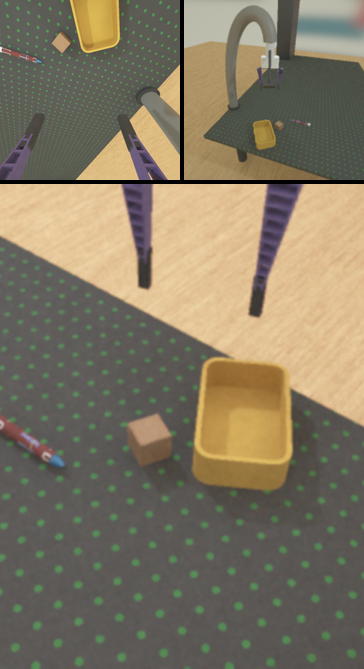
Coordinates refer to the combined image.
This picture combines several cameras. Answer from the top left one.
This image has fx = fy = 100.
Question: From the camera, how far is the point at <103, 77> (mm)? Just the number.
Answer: 379

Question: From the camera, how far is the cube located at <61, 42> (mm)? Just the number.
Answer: 268

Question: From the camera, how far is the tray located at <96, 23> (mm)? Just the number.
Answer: 280

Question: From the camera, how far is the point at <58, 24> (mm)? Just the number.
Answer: 275

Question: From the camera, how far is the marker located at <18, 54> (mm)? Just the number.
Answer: 298

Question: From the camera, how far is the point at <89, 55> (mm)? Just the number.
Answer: 329

